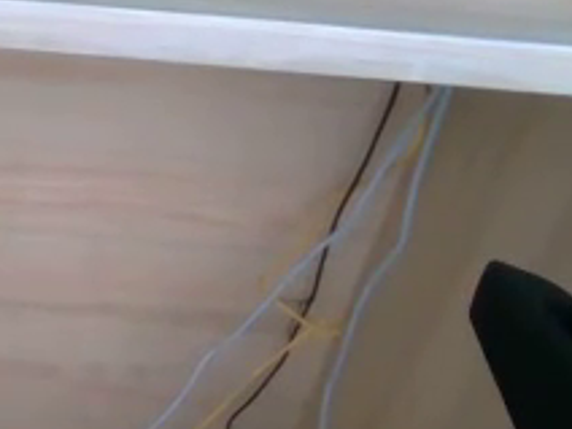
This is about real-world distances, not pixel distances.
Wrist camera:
Distance of the spot at (217, 344) relative to the spot at (549, 168)? Answer in a sentence.

The real-world distance between the spot at (549, 168) and the spot at (217, 344) is approximately 51.5 centimeters.

For the log: distance between the spot at (338, 327) and the spot at (168, 244)? Answer in a sentence.

The estimated distance from the spot at (168, 244) to the spot at (338, 327) is 23.4 centimeters.

I'm wondering how far the spot at (257, 252) is from the spot at (530, 182). Answer in a sentence.

The distance of the spot at (530, 182) from the spot at (257, 252) is about 36.0 centimeters.

